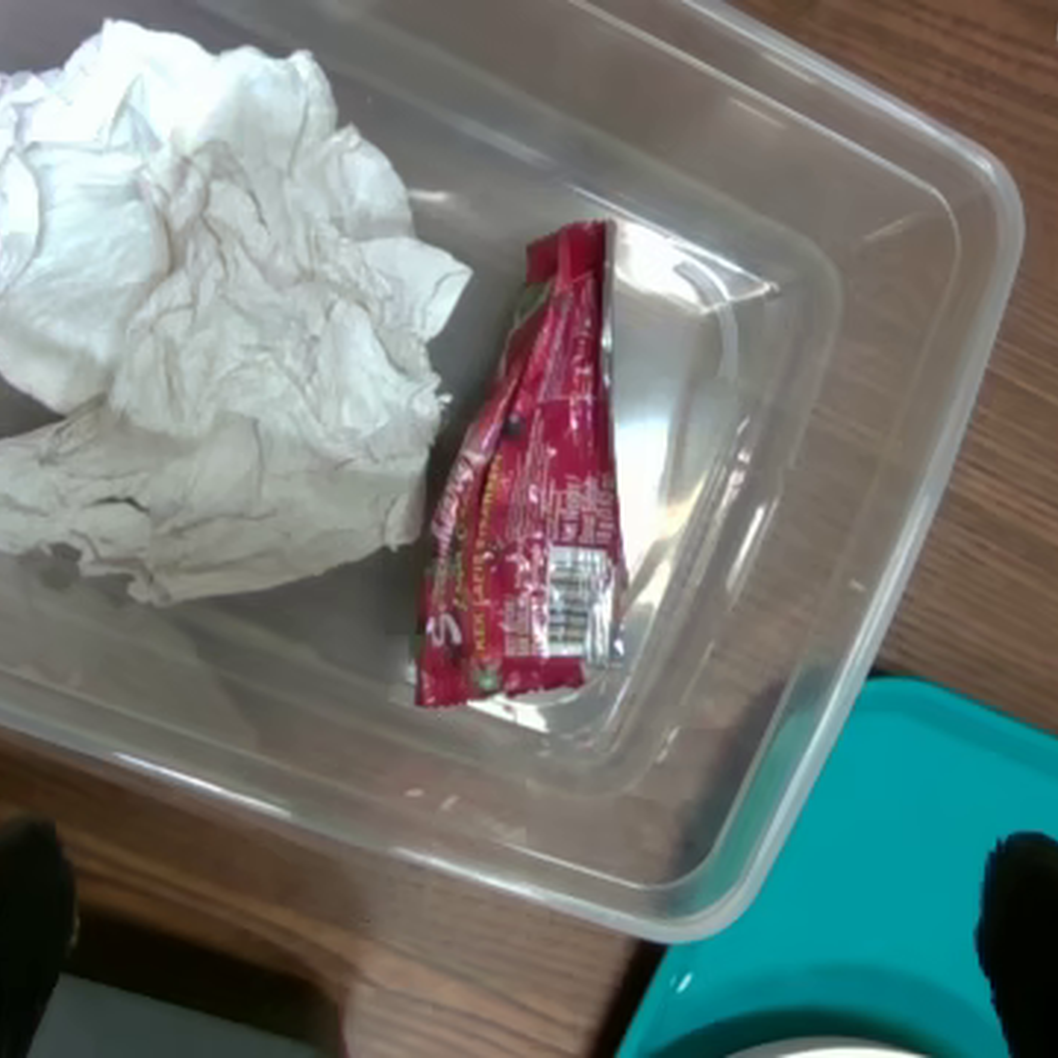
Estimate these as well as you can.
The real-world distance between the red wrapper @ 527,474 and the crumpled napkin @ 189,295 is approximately 9.9 cm.
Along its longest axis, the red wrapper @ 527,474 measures 13.0 cm.
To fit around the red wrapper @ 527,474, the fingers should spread 4.5 cm.
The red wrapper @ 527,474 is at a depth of 26.3 cm.
